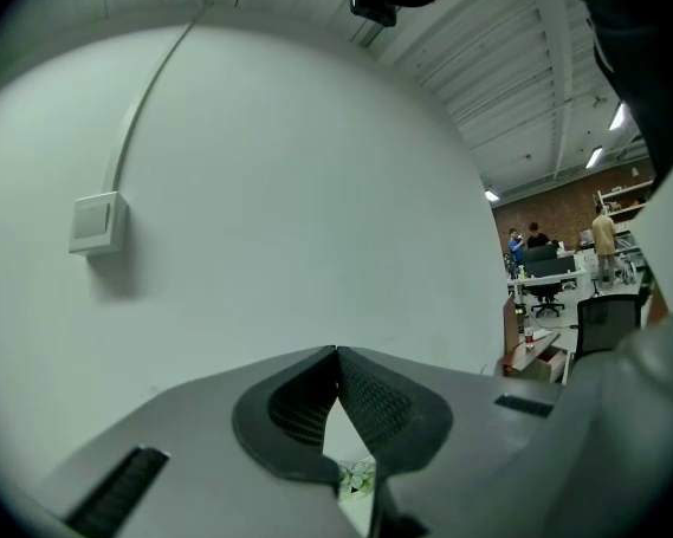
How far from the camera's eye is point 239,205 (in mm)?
286

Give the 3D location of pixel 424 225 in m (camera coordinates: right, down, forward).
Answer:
(0.295, -0.146, 0.557)

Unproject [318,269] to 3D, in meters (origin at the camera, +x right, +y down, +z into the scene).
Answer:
(-0.035, 0.000, 0.346)

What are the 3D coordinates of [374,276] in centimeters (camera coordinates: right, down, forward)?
(8.8, 1.7, 41.4)

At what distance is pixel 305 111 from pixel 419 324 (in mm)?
676

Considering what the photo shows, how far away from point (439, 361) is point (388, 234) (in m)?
0.446

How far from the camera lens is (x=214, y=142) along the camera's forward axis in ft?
0.879

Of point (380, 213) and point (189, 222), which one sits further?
point (380, 213)

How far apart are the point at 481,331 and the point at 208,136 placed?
1.245m

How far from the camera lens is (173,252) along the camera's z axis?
0.734 ft

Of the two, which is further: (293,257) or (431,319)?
(431,319)

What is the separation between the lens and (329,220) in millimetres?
374

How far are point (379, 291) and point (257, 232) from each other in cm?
29.2

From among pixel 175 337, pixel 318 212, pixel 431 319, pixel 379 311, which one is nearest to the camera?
pixel 175 337

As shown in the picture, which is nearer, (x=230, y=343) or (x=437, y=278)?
(x=230, y=343)

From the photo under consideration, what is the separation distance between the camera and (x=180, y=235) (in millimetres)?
231

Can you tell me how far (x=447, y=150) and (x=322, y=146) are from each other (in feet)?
3.167

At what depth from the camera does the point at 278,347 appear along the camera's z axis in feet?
0.943

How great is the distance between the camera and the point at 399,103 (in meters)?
0.685

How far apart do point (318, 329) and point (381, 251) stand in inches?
9.48

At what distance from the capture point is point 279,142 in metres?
0.339

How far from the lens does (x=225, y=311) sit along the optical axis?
0.255m

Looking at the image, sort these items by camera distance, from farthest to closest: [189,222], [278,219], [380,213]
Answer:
[380,213], [278,219], [189,222]
